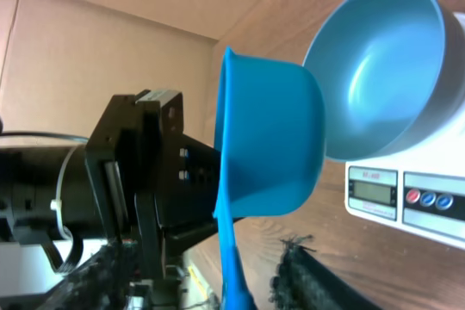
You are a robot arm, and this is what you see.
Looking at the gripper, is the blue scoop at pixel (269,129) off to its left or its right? Looks like right.
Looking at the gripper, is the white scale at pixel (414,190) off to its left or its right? Looks like right.
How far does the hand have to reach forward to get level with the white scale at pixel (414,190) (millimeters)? 167 mm forward.
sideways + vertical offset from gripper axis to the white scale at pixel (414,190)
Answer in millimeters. The gripper should go 206 mm right and 78 mm down.
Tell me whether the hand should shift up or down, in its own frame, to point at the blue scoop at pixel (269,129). In the gripper's frame, pointing straight at the blue scoop at pixel (269,129) requires the gripper to move up.
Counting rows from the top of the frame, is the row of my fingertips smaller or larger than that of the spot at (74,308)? The row number is smaller for the fingertips.
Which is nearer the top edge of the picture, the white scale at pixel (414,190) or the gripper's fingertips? The white scale at pixel (414,190) is nearer the top of the picture than the gripper's fingertips.
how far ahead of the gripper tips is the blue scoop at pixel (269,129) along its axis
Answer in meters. Close to 0.033 m.
